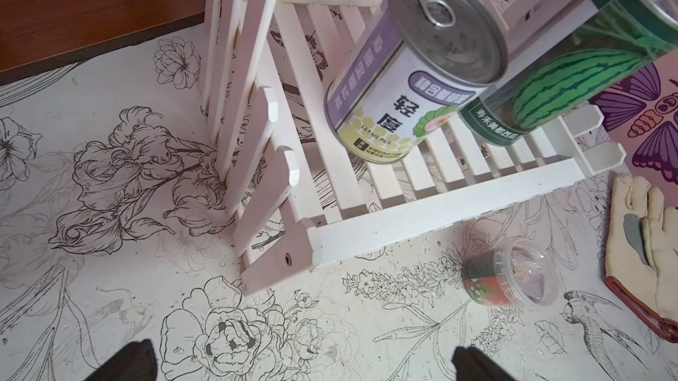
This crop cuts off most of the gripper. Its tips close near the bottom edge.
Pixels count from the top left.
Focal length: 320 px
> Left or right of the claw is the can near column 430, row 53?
Right, as far as I can tell.
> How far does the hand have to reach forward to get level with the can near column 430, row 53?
Still 100 mm.
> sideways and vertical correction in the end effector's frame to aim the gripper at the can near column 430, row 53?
Go 60 mm to the right and 71 mm up.
